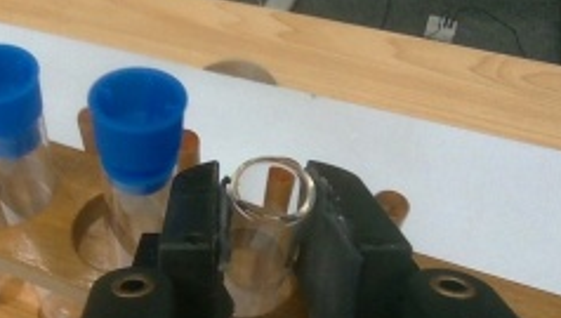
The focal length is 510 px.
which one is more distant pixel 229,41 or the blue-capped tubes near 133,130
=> pixel 229,41
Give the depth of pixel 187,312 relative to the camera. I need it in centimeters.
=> 7.3 centimeters
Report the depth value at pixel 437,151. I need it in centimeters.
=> 25.4 centimeters
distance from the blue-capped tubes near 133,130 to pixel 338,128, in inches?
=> 7.4 inches
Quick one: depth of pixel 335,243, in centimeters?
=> 7.9 centimeters
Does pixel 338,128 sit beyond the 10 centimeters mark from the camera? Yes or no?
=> yes
